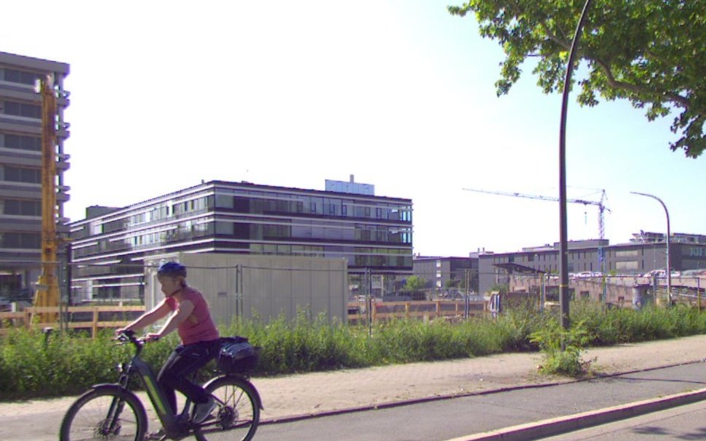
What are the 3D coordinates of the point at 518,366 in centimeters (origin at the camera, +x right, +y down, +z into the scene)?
(321, 271, 1365)

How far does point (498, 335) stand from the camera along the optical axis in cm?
1668

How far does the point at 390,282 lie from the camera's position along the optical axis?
17268mm

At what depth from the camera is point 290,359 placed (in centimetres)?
1324

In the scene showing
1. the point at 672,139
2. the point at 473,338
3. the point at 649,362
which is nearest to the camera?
the point at 649,362

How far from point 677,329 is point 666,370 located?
9966mm

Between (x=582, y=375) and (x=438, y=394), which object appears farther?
(x=582, y=375)

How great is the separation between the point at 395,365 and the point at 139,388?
8.09 metres

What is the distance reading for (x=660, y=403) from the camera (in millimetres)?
9778

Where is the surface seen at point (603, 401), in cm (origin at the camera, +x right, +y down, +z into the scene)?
(343, 237, 954)

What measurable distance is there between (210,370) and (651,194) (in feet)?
72.8

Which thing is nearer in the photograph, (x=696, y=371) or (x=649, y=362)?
(x=696, y=371)

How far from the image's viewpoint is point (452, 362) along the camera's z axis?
14.1m

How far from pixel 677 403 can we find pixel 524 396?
225cm

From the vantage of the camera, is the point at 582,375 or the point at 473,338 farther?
the point at 473,338

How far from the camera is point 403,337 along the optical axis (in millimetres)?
15371

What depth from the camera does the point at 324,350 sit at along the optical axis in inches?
529

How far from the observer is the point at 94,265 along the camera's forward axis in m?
13.0

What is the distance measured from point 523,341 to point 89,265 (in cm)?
976

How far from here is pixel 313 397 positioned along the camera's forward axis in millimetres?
9863

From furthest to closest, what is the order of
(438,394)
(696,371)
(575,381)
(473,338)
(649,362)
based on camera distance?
(473,338), (649,362), (696,371), (575,381), (438,394)

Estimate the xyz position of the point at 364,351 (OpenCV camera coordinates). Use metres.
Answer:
(0.25, 2.50, 14.15)

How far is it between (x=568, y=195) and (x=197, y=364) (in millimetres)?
9138
